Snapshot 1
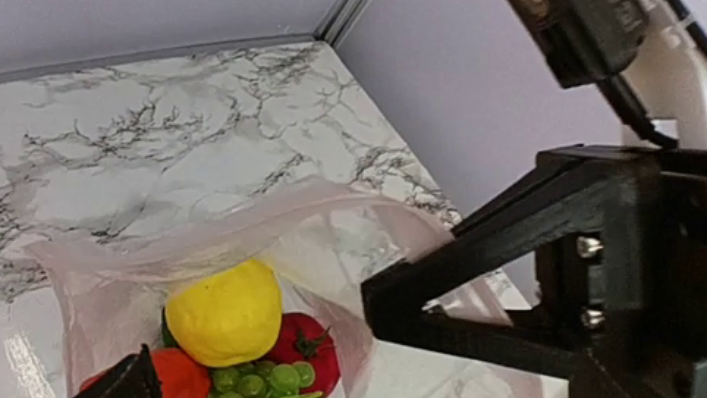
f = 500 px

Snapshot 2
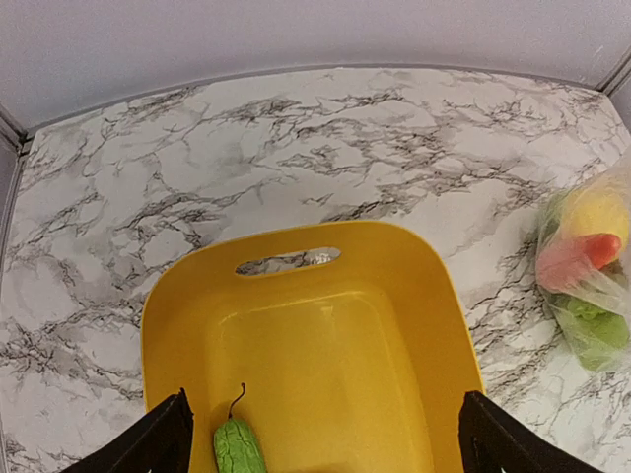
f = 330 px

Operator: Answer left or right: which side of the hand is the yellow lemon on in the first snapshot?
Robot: left
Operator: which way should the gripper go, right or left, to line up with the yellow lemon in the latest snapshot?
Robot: right
